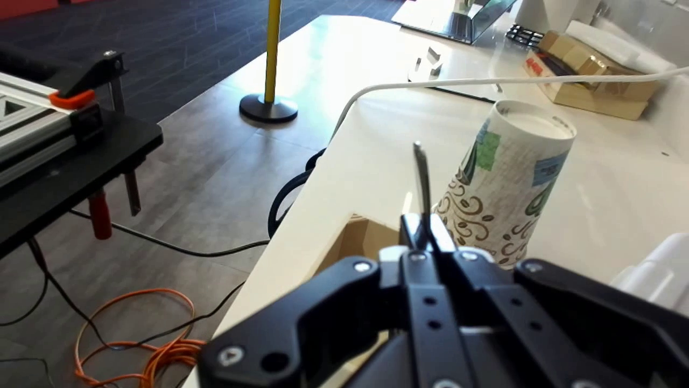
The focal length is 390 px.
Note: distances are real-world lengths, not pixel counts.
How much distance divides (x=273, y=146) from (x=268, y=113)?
274 millimetres

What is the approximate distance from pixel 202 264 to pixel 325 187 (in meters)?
1.07

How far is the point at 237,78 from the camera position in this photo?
2580 mm

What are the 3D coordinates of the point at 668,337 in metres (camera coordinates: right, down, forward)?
(0.074, 0.033, 0.091)

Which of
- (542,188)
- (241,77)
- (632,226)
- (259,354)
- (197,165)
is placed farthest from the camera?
(241,77)

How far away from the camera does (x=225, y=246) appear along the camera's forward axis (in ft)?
4.76

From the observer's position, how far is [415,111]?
656mm

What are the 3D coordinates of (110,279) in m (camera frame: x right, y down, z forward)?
(-0.758, 0.269, 1.265)

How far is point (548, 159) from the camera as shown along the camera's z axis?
26.4 cm

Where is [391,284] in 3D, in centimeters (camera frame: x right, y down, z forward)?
(1.4, 2.8, 12.2)

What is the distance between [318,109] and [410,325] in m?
2.43

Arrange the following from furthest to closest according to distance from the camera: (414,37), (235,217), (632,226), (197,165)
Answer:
(197,165), (235,217), (414,37), (632,226)

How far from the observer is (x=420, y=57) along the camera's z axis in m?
0.85

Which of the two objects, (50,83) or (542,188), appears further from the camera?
(50,83)

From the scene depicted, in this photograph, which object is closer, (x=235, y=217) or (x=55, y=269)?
(x=55, y=269)

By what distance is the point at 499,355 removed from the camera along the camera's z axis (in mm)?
88

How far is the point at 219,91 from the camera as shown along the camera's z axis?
7.862 feet

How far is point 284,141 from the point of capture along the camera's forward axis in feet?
6.83

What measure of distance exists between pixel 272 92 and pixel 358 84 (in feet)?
2.72

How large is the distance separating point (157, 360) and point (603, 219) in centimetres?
108.8

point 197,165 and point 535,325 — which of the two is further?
point 197,165

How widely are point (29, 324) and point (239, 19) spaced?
3135mm

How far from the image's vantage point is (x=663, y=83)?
2.514ft
